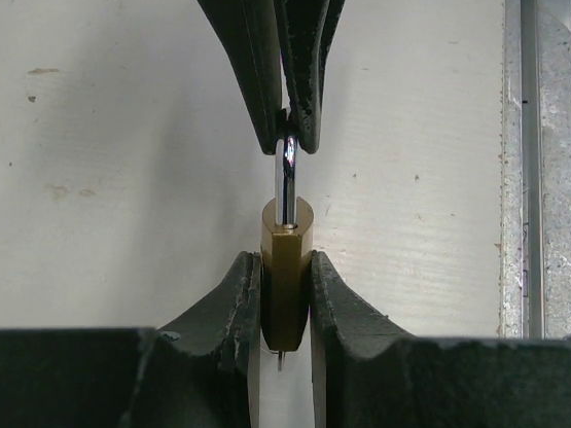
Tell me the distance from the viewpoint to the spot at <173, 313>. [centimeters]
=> 16.7 centimetres
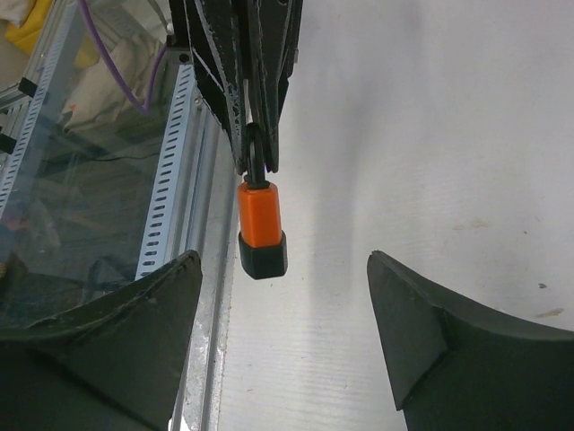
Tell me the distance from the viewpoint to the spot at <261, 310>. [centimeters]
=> 29.3 centimetres
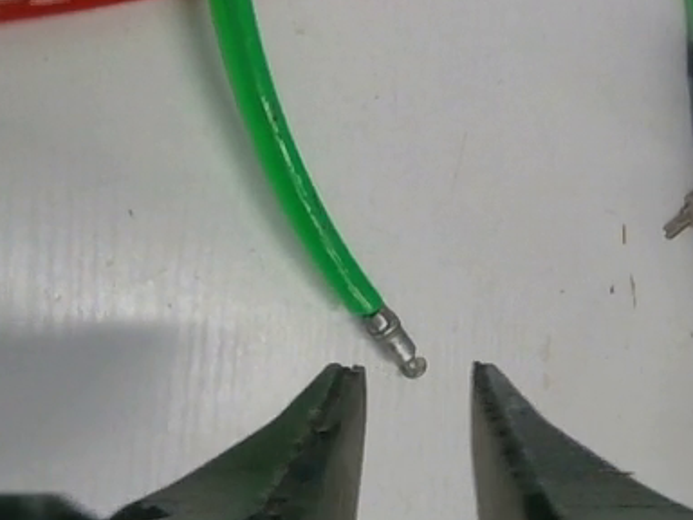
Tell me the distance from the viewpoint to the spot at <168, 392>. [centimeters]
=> 21.1 centimetres
